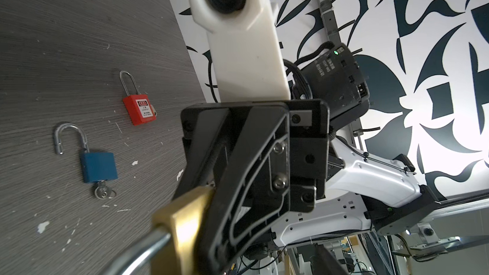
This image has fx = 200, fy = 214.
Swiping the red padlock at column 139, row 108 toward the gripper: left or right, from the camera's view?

right

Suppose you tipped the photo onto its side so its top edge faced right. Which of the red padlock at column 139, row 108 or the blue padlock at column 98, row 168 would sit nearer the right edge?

the red padlock

